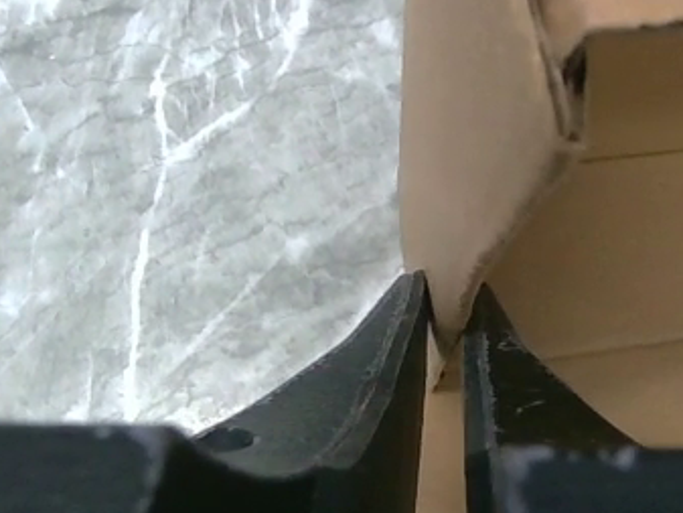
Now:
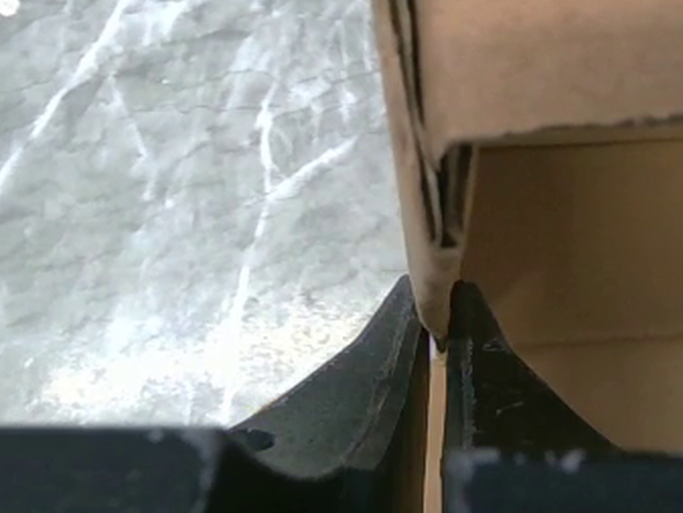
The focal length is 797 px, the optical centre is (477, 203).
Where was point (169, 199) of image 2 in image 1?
[60, 170]
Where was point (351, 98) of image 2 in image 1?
[245, 64]
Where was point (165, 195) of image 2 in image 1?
[55, 166]
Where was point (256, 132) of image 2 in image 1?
[150, 101]
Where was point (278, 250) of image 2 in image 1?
[179, 211]
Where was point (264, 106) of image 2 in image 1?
[157, 76]
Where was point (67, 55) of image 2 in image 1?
out of view
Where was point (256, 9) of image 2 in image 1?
out of view
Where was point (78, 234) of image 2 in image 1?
out of view
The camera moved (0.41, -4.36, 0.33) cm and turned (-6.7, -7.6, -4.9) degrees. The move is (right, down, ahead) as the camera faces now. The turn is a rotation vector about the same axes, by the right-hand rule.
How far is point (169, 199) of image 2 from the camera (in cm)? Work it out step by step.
Match in image 1: (60, 170)
Lens distortion: small
With the camera's turn undone = (60, 170) rotated by (6.7, 7.6, 4.9) degrees = (190, 51)
Shift in y = 51 - 199 = -148 px
Pixels from centre = 51 - 203 = -152 px
Depth = (focal length · move down - pixels from centre · move ahead) / shift = (797 · (-4.36) - (-152) · 0.33) / (-148) = (-3474.92 - (-50.16)) / (-148) = -3424.76 / (-148) = 23.1 cm
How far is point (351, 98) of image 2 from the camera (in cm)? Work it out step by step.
Match in image 1: (245, 64)
Lens distortion: small
With the camera's turn undone = (245, 64) rotated by (6.7, 7.6, 4.9) degrees = (368, -44)
Shift in y = -44 - 98 = -142 px
Pixels from centre = -44 - 203 = -247 px
Depth = (focal length · move down - pixels from centre · move ahead) / shift = (797 · (-4.36) - (-247) · 0.33) / (-142) = (-3474.92 - (-81.51)) / (-142) = -3393.41 / (-142) = 23.9 cm
